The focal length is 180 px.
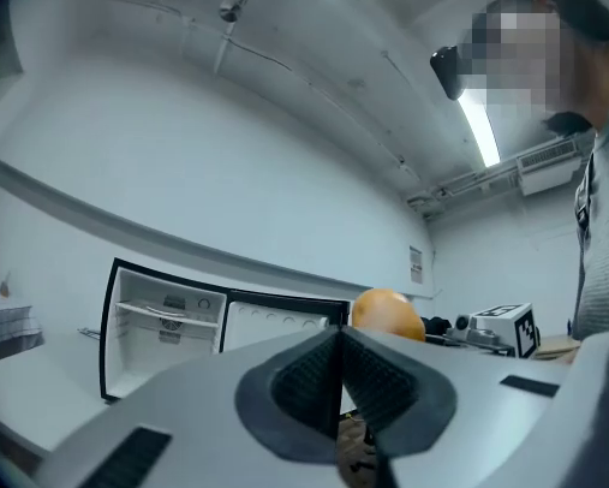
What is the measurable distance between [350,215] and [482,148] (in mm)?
1629

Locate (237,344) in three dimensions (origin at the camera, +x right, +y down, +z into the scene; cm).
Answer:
(-20.2, 29.1, 49.3)

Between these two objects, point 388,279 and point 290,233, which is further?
point 388,279

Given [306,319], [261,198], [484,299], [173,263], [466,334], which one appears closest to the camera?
[466,334]

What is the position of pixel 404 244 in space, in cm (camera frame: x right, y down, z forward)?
(142.3, 1.8, 235.2)

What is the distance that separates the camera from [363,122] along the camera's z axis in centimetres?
173.0

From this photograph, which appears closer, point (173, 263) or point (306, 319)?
point (306, 319)

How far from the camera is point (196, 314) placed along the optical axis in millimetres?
708

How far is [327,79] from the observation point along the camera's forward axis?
1.46 m

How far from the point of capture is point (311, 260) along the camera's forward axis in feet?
5.00

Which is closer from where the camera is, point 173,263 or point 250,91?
point 173,263

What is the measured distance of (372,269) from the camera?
1889 millimetres

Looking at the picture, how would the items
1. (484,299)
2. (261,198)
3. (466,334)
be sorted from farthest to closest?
(484,299) > (261,198) > (466,334)

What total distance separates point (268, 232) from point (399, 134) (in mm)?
1984

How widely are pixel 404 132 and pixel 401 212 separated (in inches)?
46.84

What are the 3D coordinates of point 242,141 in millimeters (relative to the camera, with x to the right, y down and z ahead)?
(-554, -863, 1411)

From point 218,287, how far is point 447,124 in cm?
267.2

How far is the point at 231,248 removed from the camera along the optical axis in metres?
1.23

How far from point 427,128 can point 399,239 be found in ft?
5.01

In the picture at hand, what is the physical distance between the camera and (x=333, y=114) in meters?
1.70

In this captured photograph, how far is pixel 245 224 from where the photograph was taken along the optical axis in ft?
4.30

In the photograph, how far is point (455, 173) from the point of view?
2107 mm

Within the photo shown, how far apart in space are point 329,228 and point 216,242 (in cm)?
97.8
